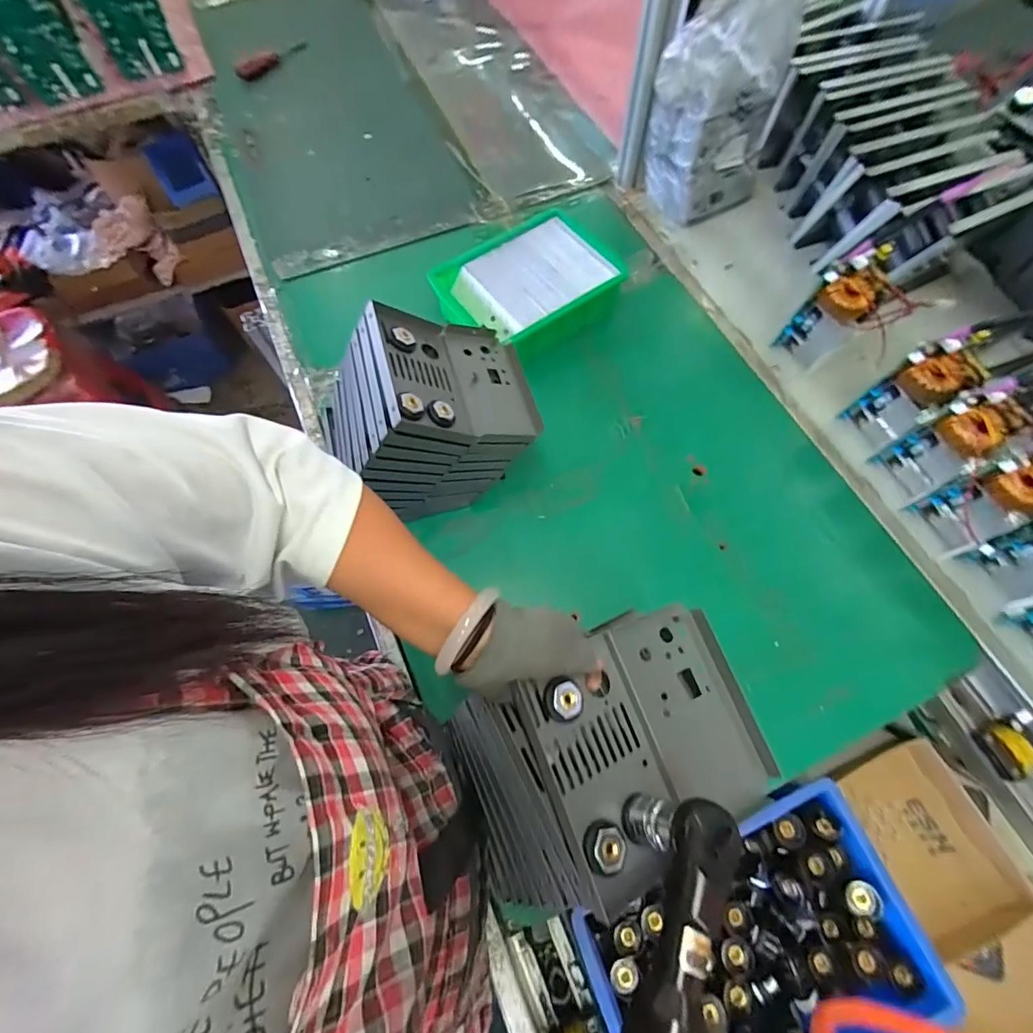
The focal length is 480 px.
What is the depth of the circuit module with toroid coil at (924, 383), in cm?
58.7
